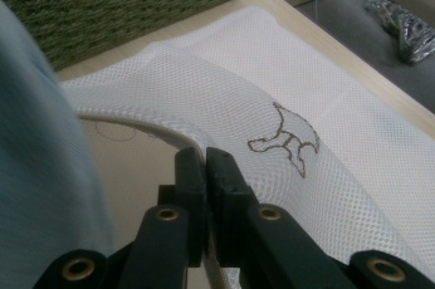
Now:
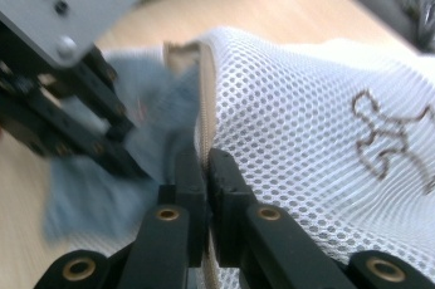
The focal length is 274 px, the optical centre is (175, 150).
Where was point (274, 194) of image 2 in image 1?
hidden
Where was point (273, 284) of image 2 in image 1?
on the gripper
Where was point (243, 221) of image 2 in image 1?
on the gripper
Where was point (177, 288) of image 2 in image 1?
on the gripper
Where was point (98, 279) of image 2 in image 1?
on the gripper
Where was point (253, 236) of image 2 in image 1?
on the gripper
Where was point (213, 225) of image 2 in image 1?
on the gripper
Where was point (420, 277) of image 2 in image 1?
on the gripper
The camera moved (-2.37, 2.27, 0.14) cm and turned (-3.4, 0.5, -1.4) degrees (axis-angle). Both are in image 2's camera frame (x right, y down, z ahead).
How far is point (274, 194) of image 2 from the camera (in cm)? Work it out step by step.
Same point in image 1: hidden, so can't triangulate
Depth: about 13.2 cm
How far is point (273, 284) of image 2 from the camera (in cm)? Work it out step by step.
Same point in image 1: it moves with the camera, so can't triangulate
Depth: about 5.4 cm
